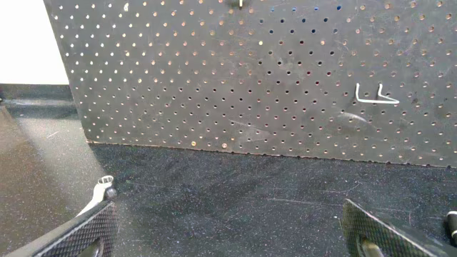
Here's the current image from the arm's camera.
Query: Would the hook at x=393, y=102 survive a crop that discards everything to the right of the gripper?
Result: No.
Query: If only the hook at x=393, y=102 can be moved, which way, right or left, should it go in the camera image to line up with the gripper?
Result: Left.
